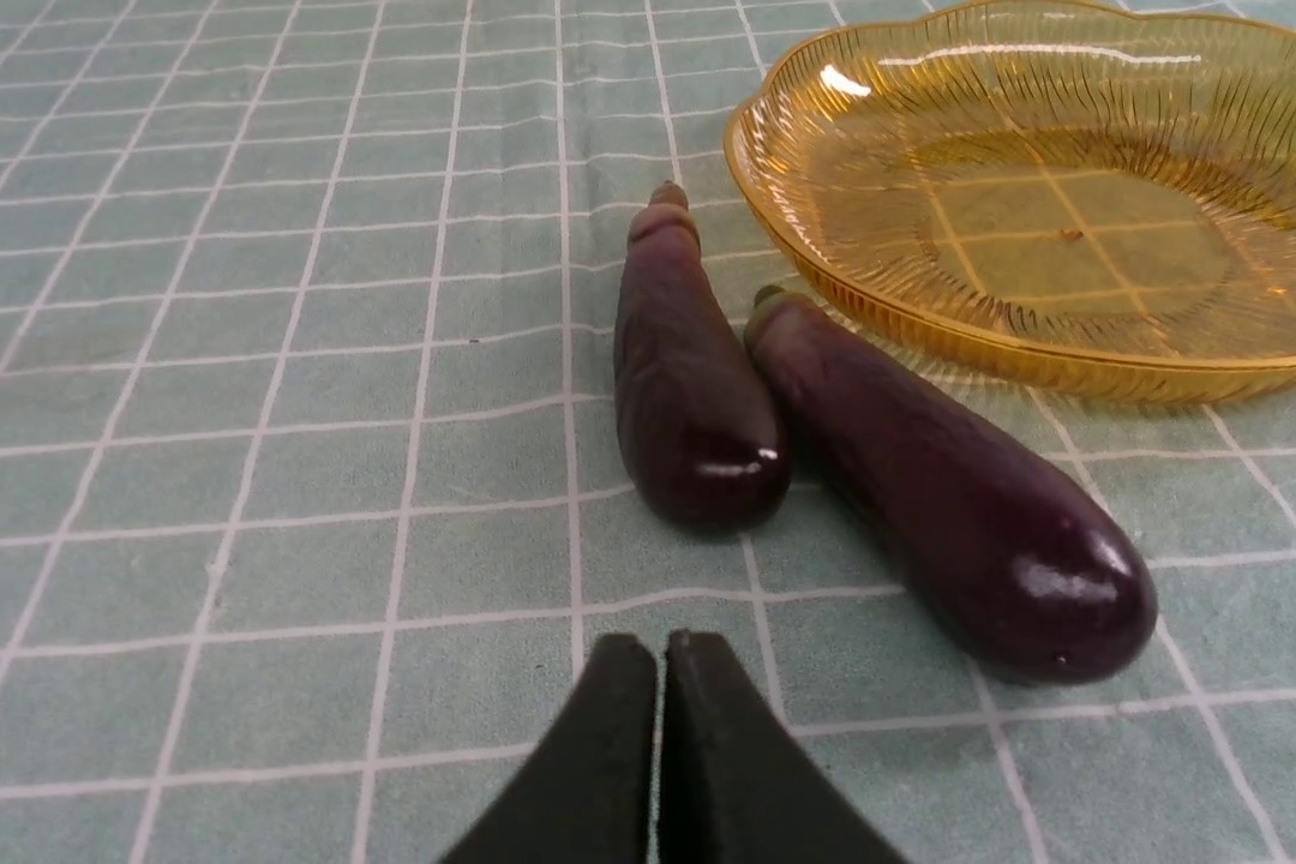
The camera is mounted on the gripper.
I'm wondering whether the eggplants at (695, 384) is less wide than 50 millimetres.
Yes

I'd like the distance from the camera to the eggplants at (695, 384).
10.6 inches

